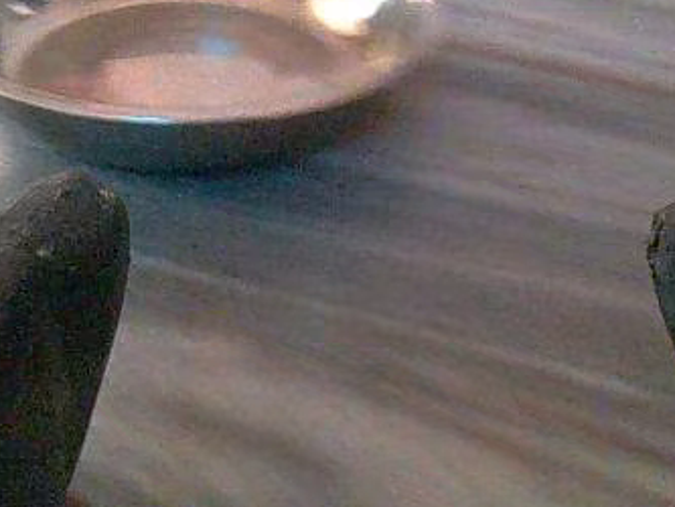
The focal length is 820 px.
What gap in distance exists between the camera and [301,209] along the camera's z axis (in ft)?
0.621

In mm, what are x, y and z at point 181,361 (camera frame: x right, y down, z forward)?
(-28, 19, 152)

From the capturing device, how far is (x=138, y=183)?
0.628 ft

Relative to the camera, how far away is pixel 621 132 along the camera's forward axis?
0.742 feet

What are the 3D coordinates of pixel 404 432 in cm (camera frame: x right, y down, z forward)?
(1.1, 3.0, 14.5)

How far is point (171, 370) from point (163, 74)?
10.7 centimetres

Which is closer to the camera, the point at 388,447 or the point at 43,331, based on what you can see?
the point at 43,331

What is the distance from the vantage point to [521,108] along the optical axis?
23.2 centimetres

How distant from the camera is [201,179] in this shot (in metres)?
0.195

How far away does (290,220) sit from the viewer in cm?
18.7

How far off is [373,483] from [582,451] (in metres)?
0.037

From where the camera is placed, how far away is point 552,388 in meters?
0.154

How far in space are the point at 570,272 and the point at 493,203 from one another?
0.089ft

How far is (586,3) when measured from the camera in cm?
29.3

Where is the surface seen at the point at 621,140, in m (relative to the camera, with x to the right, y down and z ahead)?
(0.077, -0.031, 0.222)

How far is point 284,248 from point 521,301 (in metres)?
0.051

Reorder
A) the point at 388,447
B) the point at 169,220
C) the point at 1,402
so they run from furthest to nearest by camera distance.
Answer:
the point at 169,220 > the point at 388,447 > the point at 1,402

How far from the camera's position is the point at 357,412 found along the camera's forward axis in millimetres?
147

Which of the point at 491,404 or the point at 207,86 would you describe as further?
the point at 207,86

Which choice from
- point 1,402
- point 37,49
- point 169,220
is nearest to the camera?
point 1,402

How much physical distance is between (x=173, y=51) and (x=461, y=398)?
139mm

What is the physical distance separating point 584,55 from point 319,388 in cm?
16.3

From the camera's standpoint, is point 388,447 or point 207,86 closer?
point 388,447
